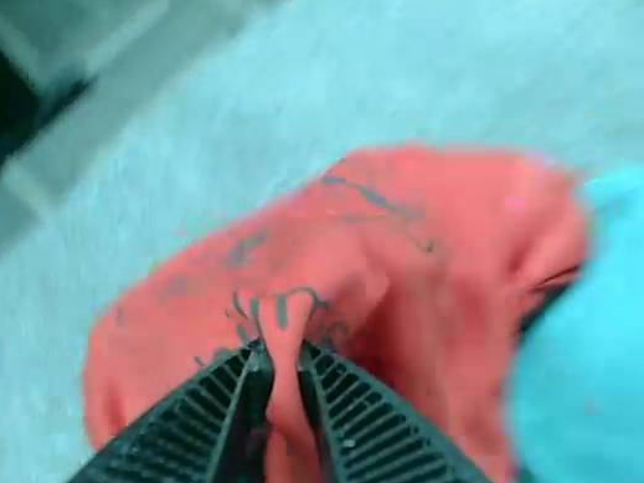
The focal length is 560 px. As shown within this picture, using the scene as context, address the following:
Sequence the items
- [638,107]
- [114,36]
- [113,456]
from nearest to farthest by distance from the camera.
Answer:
[113,456] < [638,107] < [114,36]

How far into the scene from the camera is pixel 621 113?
1.130ft

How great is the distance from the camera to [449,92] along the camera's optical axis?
0.37m

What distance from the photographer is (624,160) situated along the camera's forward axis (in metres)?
0.33

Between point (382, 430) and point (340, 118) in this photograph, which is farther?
point (340, 118)

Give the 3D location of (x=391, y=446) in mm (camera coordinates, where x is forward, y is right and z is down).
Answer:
(95, 12, 34)

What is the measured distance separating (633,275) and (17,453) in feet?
1.13

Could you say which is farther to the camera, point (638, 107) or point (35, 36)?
point (35, 36)

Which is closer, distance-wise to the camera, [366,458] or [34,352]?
[366,458]

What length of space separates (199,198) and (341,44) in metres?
0.15

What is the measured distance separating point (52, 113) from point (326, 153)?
1207 millimetres

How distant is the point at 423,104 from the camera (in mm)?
367

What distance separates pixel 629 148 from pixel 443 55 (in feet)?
0.42

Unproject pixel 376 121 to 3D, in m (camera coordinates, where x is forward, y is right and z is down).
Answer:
(0.367, 0.035, -0.078)

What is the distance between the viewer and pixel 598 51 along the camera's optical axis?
362 millimetres

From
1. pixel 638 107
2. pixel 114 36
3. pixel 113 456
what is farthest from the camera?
pixel 114 36

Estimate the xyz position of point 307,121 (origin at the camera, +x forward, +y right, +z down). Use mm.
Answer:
(375, -10, -80)

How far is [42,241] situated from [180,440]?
1.061 feet

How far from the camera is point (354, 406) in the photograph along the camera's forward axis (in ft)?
0.34

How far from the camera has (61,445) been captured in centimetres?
32.3

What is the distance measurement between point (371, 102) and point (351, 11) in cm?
7.8

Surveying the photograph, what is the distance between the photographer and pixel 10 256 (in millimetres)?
372

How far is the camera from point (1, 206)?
1.28m
